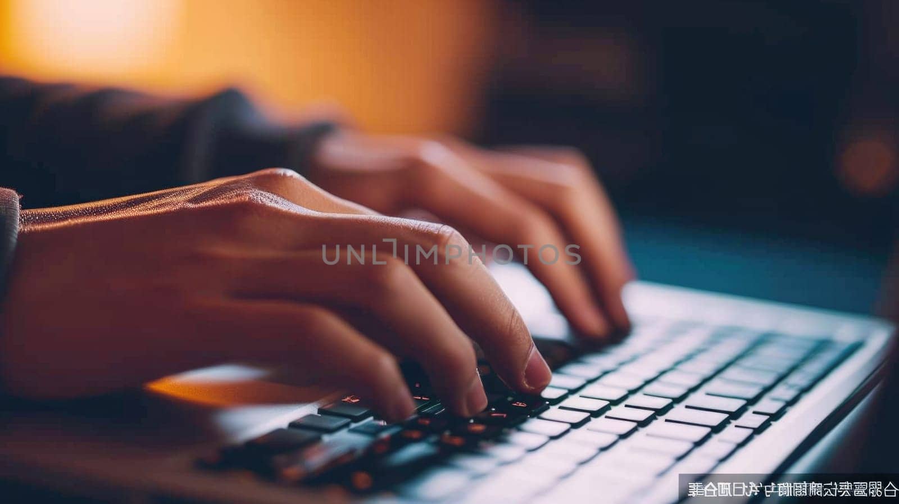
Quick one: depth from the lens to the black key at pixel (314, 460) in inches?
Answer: 13.9
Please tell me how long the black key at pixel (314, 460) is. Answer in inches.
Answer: 1.1
